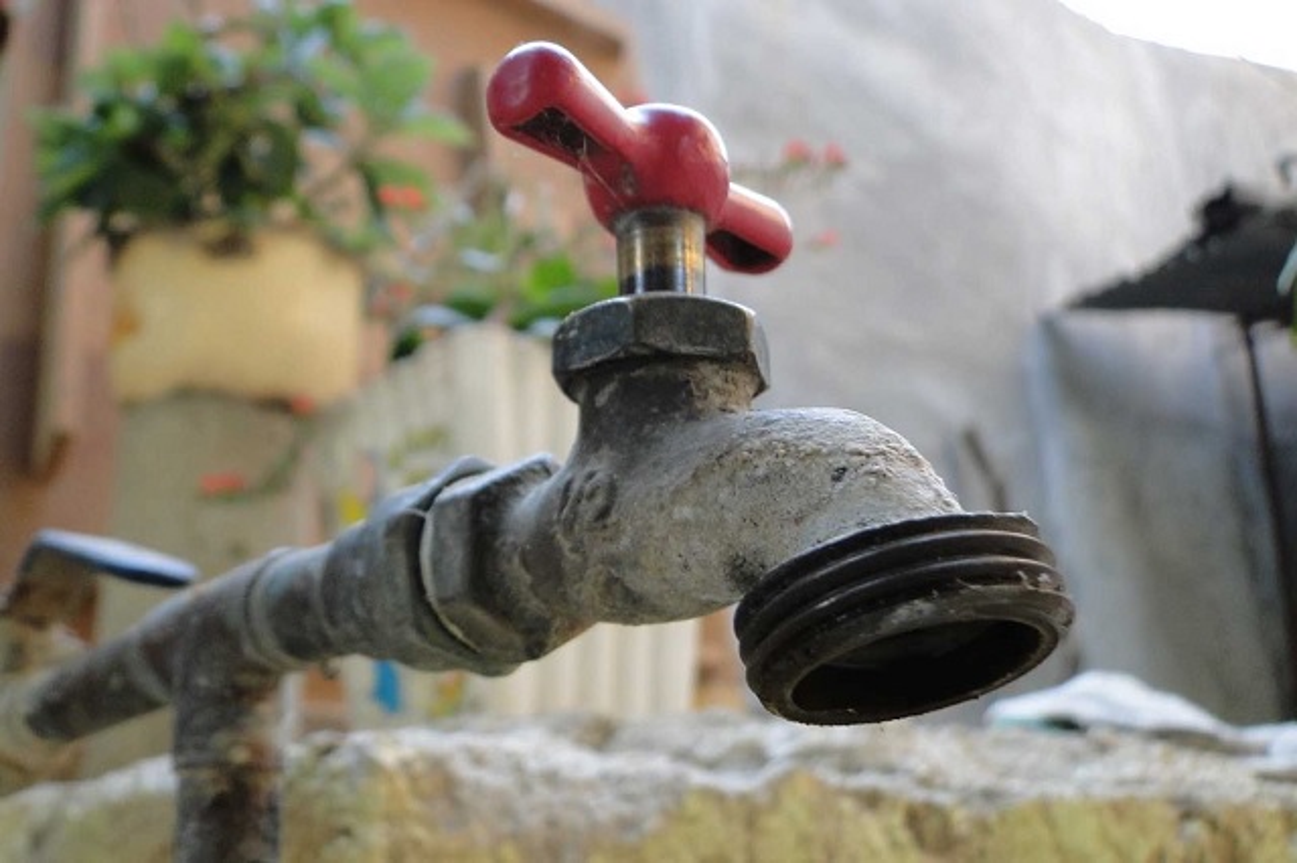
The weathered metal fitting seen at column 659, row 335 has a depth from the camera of 25 cm.
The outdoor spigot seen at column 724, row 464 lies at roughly 24 cm from the camera.
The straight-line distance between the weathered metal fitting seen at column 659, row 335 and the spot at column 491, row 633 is 5 cm.
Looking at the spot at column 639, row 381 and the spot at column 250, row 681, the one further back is the spot at column 250, row 681.
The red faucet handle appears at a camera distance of 26 cm.
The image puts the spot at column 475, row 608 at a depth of 27 cm.
